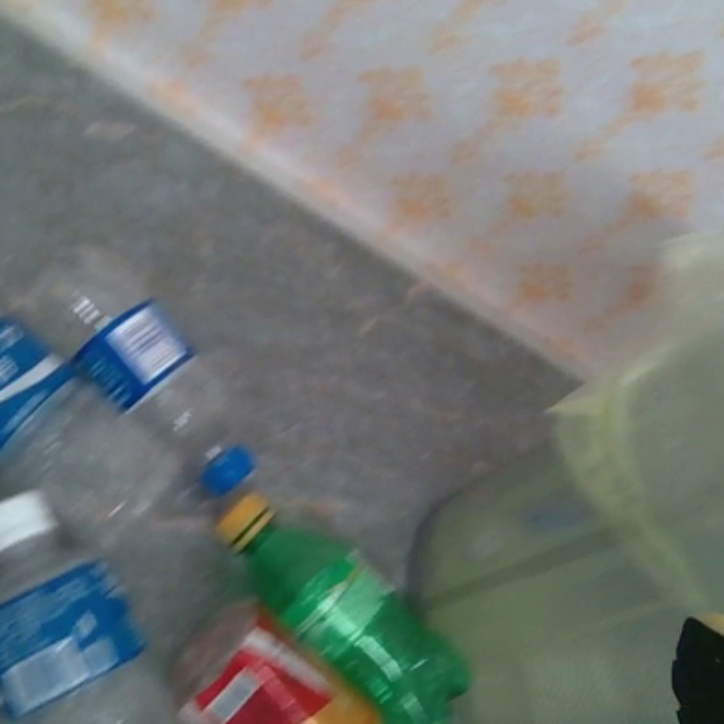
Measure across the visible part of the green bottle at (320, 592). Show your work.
Real size ≈ 18.7 cm
Opposite edges: (203, 475), (450, 721)
Apparent size = √((450 − 203)² + (721 − 475)²) = 349 px
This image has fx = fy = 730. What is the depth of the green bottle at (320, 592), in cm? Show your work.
Depth = focal length × real size ÷ apparent size = 730 × 18.7 ÷ 349 = 39.1 cm
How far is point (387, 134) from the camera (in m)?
0.580
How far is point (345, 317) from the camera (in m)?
0.560
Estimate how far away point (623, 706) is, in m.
0.344
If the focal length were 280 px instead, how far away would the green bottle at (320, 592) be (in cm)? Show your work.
Depth = focal length × real size ÷ apparent size = 280 × 18.7 ÷ 349 = 15.0 cm
